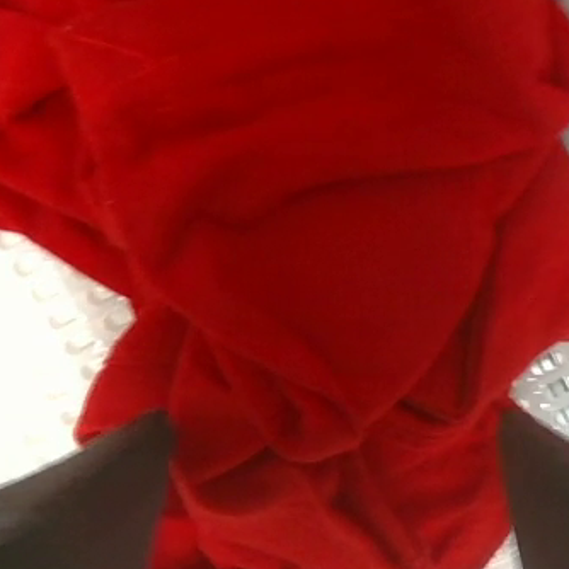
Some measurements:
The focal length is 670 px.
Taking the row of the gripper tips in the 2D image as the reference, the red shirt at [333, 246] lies above it.
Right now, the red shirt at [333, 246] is 1.6 inches from the gripper tips.
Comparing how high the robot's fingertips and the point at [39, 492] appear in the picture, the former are higher.
